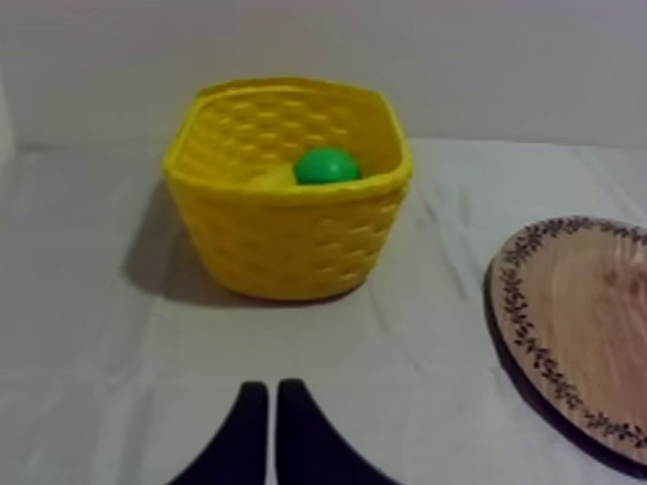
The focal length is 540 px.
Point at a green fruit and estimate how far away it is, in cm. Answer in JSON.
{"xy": [326, 166], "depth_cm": 47.5}
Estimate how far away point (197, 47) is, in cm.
59.7
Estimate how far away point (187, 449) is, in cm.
31.9
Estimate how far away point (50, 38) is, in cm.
58.8
